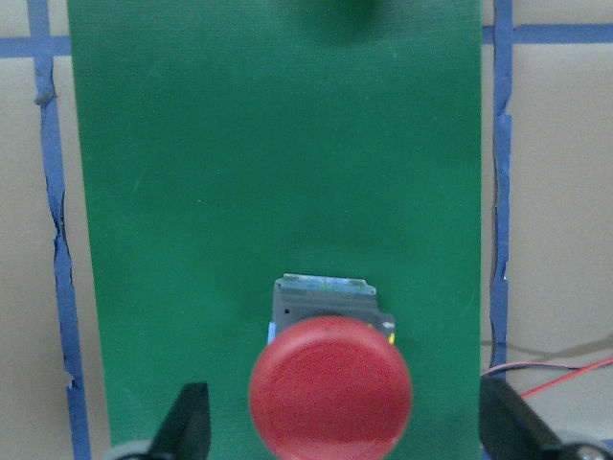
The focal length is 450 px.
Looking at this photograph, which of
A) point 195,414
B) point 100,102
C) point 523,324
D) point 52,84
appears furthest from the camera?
point 523,324

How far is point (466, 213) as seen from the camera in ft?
0.555

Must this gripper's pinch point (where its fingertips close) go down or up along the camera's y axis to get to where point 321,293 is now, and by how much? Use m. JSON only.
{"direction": "up", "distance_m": 0.034}

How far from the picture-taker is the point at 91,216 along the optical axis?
0.541 feet

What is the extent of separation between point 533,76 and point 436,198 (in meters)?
0.118

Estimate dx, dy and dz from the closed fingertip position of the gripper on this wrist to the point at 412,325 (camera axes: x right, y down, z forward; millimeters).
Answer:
(29, -20, 15)

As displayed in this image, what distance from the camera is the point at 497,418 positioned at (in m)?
0.131

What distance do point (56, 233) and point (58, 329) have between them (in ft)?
0.174

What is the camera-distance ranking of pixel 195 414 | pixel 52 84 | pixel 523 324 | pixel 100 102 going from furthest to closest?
pixel 523 324, pixel 52 84, pixel 100 102, pixel 195 414

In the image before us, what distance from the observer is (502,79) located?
23.3cm

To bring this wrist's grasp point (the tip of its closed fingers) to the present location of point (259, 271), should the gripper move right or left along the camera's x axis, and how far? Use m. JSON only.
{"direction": "left", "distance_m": 0.031}

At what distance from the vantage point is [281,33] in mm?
161

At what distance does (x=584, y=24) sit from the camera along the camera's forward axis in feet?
0.758

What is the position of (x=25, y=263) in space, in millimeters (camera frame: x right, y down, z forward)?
(-153, 18, 239)

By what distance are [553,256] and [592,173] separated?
0.049 m

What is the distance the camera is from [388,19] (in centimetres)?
16.2

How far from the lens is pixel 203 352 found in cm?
17.3

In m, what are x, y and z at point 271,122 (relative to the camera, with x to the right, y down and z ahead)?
(-0.014, -0.040, 0.165)

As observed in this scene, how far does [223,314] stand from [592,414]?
8.95 inches

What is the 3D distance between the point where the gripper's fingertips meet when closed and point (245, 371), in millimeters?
39

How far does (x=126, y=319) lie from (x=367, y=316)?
0.091 m

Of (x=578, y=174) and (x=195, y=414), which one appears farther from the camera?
(x=578, y=174)

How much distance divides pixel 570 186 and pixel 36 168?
0.285 meters

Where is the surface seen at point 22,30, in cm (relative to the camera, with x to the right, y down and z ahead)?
(-14.6, -10.2, 22.6)

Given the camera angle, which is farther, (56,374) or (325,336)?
(56,374)

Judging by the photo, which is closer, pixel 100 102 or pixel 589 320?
pixel 100 102

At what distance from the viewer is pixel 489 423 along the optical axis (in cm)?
13.7
